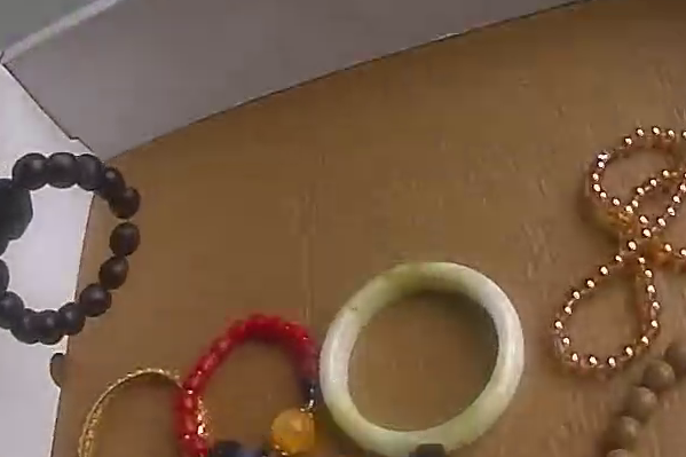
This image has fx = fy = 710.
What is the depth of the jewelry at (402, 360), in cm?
26.8
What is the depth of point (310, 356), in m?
0.284
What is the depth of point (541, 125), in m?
0.307
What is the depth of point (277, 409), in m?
0.283
